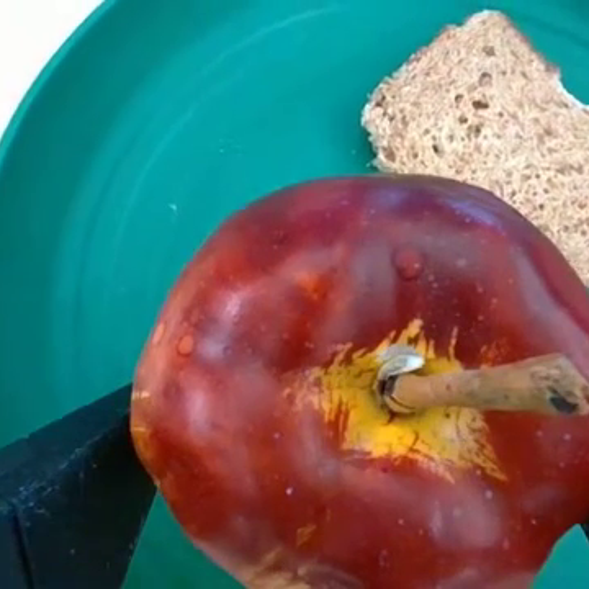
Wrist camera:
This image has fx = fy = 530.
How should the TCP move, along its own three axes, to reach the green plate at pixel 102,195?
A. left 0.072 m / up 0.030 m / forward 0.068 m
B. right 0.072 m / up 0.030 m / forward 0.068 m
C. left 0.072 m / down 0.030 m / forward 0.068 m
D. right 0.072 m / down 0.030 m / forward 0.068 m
A

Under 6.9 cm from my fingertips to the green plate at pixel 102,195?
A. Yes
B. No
B

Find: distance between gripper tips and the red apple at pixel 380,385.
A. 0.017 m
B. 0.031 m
B

